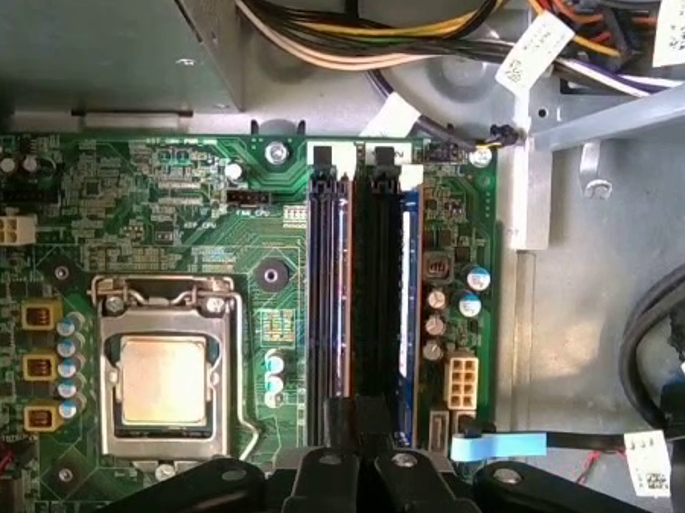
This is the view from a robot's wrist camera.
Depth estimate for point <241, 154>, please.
roughly 21.0 centimeters
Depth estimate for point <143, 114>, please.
roughly 21.1 centimeters
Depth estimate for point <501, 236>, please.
roughly 22.9 centimeters
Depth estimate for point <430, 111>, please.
roughly 22.4 centimeters
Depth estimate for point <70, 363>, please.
roughly 20.4 centimeters
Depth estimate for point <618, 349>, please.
roughly 24.4 centimeters
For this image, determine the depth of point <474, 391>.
roughly 21.2 centimeters
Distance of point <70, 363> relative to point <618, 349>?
roughly 20.8 centimeters
